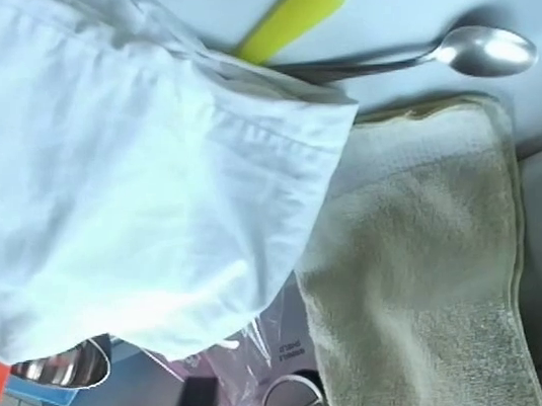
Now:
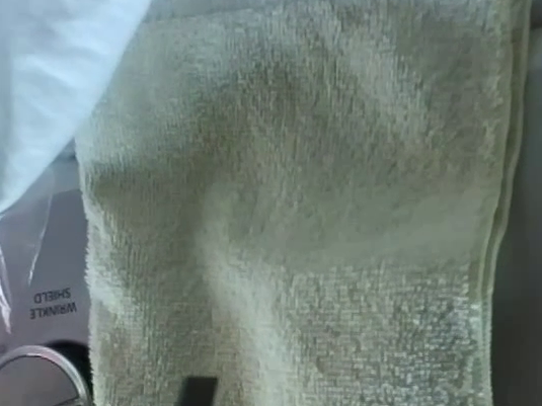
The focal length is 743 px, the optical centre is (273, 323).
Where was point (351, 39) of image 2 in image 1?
[425, 186]
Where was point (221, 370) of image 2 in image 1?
[391, 369]
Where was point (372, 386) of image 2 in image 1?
[467, 361]
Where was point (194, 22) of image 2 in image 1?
[343, 196]
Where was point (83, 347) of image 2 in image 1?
[314, 371]
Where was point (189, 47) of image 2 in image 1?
[343, 207]
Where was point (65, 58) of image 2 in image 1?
[289, 233]
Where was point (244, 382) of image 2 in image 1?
[404, 373]
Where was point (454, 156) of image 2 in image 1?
[490, 236]
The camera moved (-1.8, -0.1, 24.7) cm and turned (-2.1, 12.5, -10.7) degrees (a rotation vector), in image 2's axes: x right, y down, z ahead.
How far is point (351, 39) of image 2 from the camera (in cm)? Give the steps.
Same point in image 1: (425, 186)
Lens distortion: small
With the camera's turn undone = (425, 186) rotated by (2.1, -12.5, 10.7) degrees = (287, 177)
Disparity in y = 177 - 39 = 138 px
Pixels from centre = 177 - 323 = -146 px
Depth = (focal length * move down - pixels from centre * move ahead) / disparity = (743 * (-0.1) - (-146) * 24.7) / 138 = (-74.3 - (-3606.2)) / 138 = 3531.9 / 138 = 25.6 cm
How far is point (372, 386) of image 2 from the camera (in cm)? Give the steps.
Same point in image 1: (467, 361)
Lens distortion: small
With the camera's turn undone = (467, 361) rotated by (2.1, -12.5, 10.7) degrees = (294, 352)
Disparity in x = 294 - 372 = -78 px
Pixels from centre = 294 - 273 = 21 px
Depth = (focal length * move right - pixels from centre * move ahead) / disparity = (743 * (-1.8) - 21 * 24.7) / (-78) = (-1337.4 - 518.7) / (-78) = -1856.1 / (-78) = 23.8 cm
